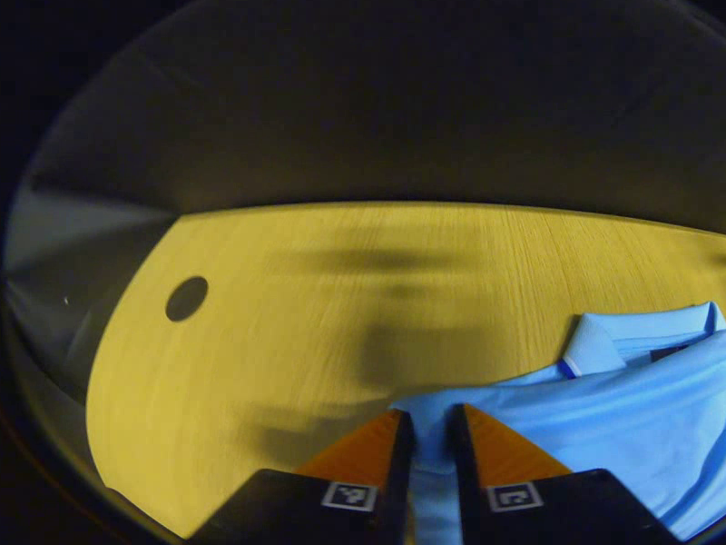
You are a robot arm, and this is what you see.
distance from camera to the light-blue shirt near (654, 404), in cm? about 9.0 cm
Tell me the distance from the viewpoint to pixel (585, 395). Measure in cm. about 11.1 cm
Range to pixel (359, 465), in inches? about 3.0 in
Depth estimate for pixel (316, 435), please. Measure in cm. about 15.7 cm
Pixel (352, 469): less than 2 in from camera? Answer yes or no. no
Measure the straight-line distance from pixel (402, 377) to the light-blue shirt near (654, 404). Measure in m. about 0.168 m
